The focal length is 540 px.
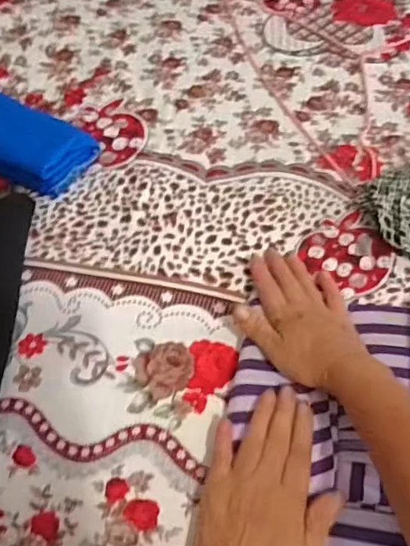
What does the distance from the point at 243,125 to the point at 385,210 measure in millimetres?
203

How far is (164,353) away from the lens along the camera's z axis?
475 mm

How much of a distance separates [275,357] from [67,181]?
304 millimetres

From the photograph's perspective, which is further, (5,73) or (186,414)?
(5,73)

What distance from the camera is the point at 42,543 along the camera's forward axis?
1.384 ft

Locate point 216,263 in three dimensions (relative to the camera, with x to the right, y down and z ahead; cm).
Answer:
(1.1, -0.9, 52.6)

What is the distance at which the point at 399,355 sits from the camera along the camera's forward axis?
1.513 ft

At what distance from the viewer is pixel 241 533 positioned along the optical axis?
1.215 feet

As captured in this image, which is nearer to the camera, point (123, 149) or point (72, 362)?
point (72, 362)

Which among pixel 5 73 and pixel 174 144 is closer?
pixel 174 144

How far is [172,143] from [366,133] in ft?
0.71

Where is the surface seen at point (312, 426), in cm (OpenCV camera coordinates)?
(8.2, 11.8, 41.3)

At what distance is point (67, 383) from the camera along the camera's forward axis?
1.528 feet

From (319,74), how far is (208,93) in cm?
13.7

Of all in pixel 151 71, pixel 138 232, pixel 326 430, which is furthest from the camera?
pixel 151 71

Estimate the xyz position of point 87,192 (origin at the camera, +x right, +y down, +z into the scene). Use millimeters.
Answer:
(-126, -86, 587)

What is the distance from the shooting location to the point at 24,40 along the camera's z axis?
2.402 feet

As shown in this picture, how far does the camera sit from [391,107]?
2.075 ft

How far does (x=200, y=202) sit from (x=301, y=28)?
1.010ft

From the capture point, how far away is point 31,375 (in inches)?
18.61

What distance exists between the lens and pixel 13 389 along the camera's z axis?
46.4cm

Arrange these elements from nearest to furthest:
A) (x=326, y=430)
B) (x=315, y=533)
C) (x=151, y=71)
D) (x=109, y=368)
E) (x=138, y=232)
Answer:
(x=315, y=533), (x=326, y=430), (x=109, y=368), (x=138, y=232), (x=151, y=71)

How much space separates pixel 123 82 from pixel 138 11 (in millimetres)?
139
